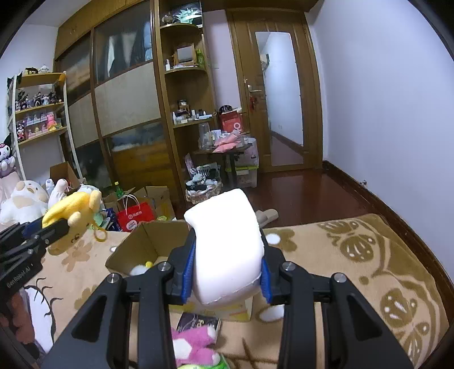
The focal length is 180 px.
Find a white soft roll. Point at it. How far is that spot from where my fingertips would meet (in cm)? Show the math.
Where the fingertips would meet: pixel (227, 236), depth ≈ 12.9 cm
White soft roll: pixel (227, 250), depth ≈ 9.3 cm
Forward = object depth − fingertip depth = 9.3 − 12.9 = -3.6 cm
Right of the fingertips ≈ -0.1 cm
Down from the fingertips ≈ -0.2 cm
Distance = √(forward² + right² + down²) = √((-3.6)² + (-0.1)² + (-0.2)²) = 3.6 cm
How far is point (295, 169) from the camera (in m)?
1.986
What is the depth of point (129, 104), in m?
1.132
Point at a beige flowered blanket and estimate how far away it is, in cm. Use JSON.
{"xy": [354, 255], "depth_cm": 28.1}
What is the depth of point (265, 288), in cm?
7.3
